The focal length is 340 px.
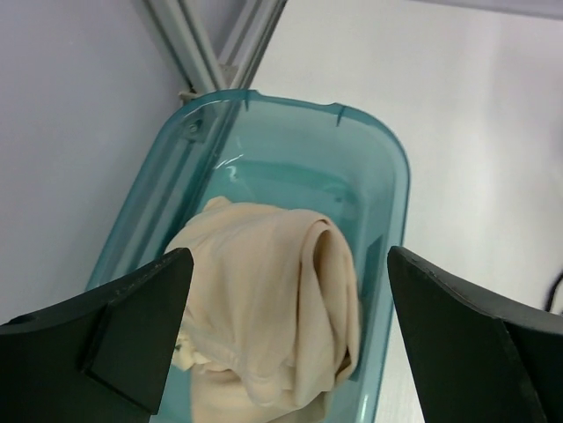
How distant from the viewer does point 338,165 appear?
0.386 metres

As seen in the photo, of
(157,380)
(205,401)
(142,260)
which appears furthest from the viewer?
(142,260)

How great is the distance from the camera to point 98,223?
334mm

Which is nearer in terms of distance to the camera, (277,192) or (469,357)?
(469,357)

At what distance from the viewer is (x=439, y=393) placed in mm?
98

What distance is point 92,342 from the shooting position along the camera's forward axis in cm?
7.7

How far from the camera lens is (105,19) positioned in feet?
0.903

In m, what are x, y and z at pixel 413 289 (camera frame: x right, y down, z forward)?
(0.044, 0.027, 0.118)

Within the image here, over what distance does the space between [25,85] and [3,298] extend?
0.162m

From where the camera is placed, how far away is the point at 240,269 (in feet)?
0.754

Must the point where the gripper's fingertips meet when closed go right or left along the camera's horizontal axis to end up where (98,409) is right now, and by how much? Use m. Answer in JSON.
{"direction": "left", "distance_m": 0.046}

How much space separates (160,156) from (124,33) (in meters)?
0.113

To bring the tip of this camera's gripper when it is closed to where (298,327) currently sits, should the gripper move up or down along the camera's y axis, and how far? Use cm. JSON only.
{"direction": "down", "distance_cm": 5.5}

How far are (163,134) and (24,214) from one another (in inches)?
5.59

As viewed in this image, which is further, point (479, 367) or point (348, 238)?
point (348, 238)

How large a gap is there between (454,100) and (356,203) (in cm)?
19.1

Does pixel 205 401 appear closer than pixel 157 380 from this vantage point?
No

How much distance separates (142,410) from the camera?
10.2 cm

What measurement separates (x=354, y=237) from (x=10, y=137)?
31.1 centimetres

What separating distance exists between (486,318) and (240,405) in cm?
27.2

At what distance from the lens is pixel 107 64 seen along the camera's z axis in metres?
0.291

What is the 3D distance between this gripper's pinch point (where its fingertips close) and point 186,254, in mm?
43

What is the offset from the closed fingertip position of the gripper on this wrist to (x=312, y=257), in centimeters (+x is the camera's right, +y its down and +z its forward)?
(1.4, 0.7, 4.7)

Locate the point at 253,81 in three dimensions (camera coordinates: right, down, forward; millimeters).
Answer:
(-44, -179, 472)

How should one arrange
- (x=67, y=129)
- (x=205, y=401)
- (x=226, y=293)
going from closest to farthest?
(x=226, y=293)
(x=67, y=129)
(x=205, y=401)

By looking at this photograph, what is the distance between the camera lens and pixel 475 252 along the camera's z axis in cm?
35.9

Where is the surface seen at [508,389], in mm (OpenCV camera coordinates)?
(44, 35, 67)
